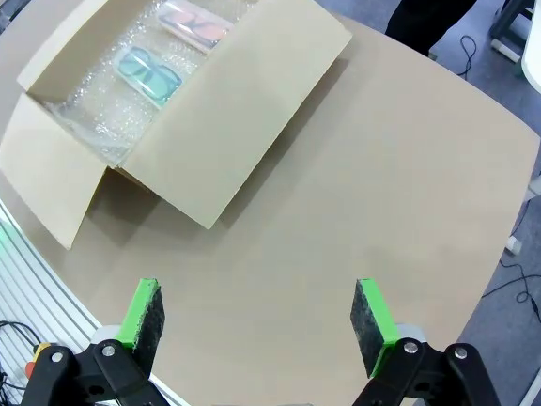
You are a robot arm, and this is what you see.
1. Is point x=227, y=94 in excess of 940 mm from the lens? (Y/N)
N
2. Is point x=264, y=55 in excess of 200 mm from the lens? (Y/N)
Y
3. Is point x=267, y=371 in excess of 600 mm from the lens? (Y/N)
N
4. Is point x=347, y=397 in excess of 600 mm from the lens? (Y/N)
N
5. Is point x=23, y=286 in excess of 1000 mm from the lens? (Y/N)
N
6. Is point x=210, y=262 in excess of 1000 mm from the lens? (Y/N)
N
